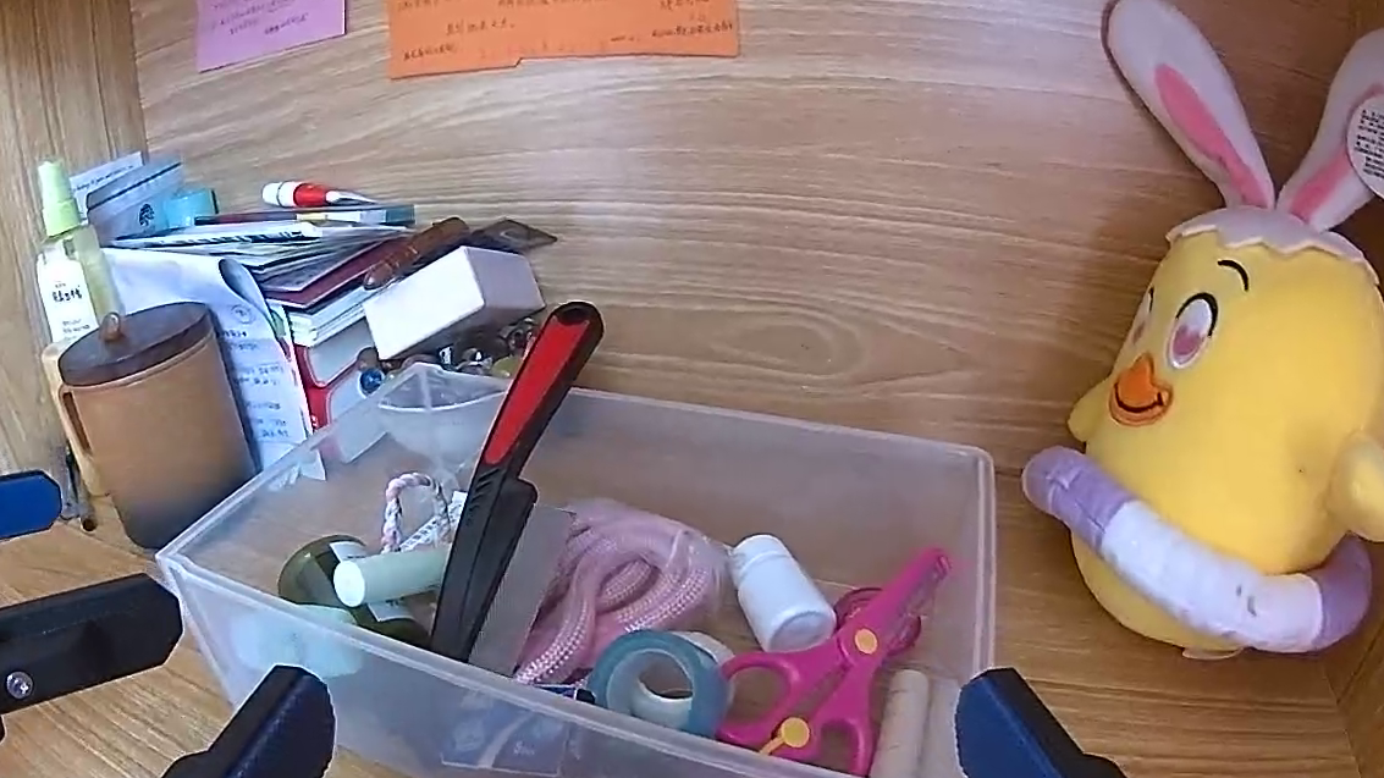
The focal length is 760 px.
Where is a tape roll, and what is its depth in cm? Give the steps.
Location: (624, 669)
Edge pixels: (598, 662), (728, 690)
Apparent span = √((728 − 598)² + (690 − 662)²) = 133 px
Real span ≈ 4.1 cm
Distance = focal length × real span ÷ apparent span = 760 × 4.1 ÷ 133 = 23.4 cm
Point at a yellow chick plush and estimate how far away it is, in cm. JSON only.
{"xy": [1228, 481], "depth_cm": 19.7}
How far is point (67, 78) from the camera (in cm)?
38.2
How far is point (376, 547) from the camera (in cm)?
32.9
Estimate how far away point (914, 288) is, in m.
0.36
